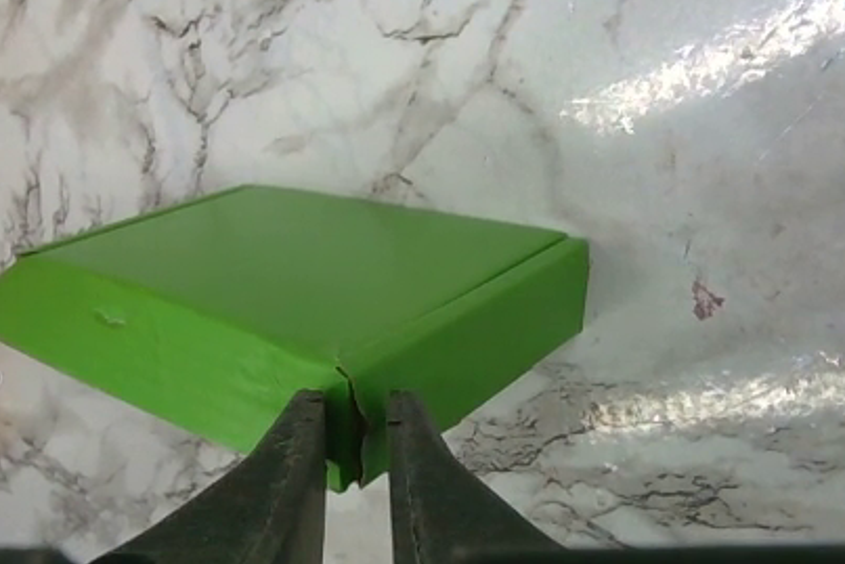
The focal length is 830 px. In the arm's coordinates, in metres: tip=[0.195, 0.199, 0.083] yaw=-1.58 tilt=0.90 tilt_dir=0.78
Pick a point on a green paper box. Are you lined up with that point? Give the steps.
Green paper box: pixel (206, 309)
Where the gripper would land, going straight down: (465, 366)
Offset right in the picture ≈ -0.042 m
Offset up in the picture ≈ 0.013 m
Picture right, in the arm's axes = (cos(yaw), sin(yaw)) = (cos(-1.58), sin(-1.58)) = (-0.009, -1.000)
Picture up, in the arm's axes = (-sin(yaw), cos(yaw)) = (1.000, -0.009)
Move = offset right * picture right + offset up * picture up = -0.042 * (-0.009, -1.000) + 0.013 * (1.000, -0.009) = (0.013, 0.042) m
Target = tip + move = (0.195, 0.199) + (0.013, 0.042) = (0.208, 0.241) m
Length of the move = sqrt(0.013^2 + 0.042^2) = 0.044 m
Lined up (within 0.02 m)? 0.044 >= 0.02, so no
